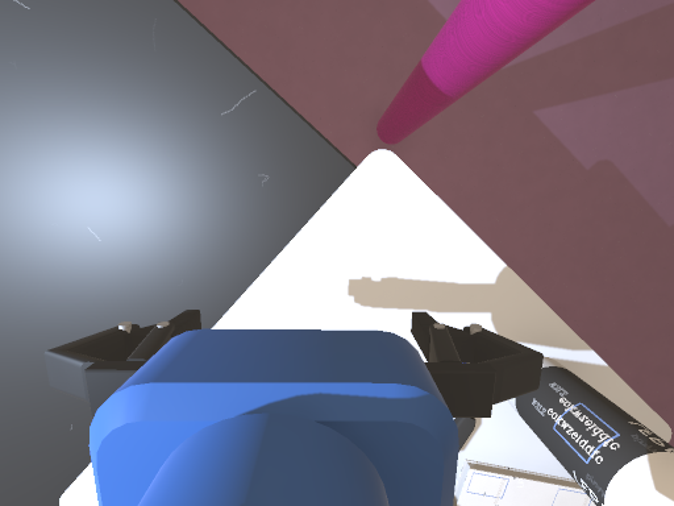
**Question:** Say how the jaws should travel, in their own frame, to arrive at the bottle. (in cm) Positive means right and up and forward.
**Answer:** (+15.6, -7.2, +0.3)

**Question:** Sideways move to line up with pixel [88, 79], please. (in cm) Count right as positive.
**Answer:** -14.6

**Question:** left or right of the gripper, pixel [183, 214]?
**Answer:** left

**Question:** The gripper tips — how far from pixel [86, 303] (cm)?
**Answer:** 19.0

